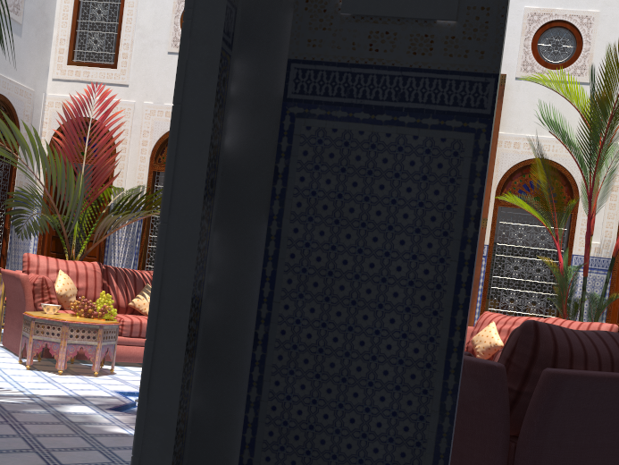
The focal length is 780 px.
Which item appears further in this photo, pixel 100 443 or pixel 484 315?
pixel 484 315

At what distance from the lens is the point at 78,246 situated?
9.51 m

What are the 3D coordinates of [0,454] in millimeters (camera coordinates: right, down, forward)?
(-1050, 754, 2640)

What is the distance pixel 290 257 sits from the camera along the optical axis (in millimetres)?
1770

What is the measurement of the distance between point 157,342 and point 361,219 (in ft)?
1.72

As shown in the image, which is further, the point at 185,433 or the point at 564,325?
the point at 564,325

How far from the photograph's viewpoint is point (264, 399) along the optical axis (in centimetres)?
175

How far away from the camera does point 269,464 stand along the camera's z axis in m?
1.74

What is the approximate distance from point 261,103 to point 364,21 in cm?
29

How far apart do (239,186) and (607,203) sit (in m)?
4.87

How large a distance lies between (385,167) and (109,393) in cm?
286

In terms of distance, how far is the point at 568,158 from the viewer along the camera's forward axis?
6122mm

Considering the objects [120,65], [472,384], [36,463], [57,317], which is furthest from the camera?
[120,65]

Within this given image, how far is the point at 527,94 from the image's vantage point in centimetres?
625

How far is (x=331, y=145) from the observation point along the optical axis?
69.8 inches

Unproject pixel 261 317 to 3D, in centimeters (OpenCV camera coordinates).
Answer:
(-11, 19, 177)

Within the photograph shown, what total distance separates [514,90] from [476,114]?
4812 millimetres

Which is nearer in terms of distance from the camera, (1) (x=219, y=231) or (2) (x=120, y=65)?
(1) (x=219, y=231)

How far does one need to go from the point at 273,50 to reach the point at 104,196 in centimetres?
545

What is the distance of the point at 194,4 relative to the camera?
5.13ft

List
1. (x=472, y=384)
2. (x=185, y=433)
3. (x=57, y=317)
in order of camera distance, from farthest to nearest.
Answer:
(x=57, y=317) > (x=472, y=384) > (x=185, y=433)

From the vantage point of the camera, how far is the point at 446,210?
1.70 m

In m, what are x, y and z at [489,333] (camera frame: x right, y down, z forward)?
(1.19, 0.67, 5.08)
